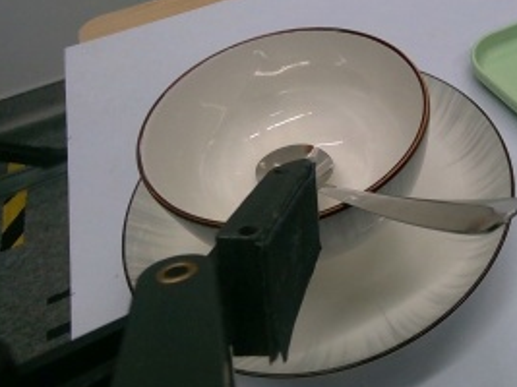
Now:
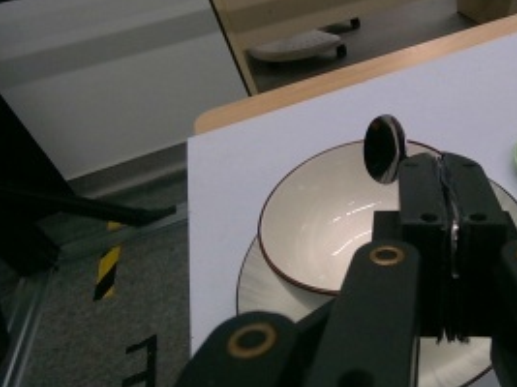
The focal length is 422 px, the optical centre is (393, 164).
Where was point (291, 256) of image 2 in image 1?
[193, 184]
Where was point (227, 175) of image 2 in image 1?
[119, 91]
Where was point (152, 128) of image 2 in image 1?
[48, 53]
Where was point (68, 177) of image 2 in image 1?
out of view
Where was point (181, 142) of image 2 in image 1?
hidden
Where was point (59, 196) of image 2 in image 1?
out of view
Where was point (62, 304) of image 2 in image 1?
out of view
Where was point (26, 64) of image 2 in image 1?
out of view
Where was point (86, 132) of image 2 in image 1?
out of view
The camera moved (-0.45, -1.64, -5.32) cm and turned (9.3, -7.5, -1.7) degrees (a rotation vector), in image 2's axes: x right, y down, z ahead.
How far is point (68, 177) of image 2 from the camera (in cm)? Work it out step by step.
Same point in image 1: out of view, so can't triangulate
Estimated depth ≈ 133.3 cm
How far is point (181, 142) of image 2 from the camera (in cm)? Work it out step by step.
Same point in image 1: hidden, so can't triangulate
Estimated depth ≈ 141.8 cm
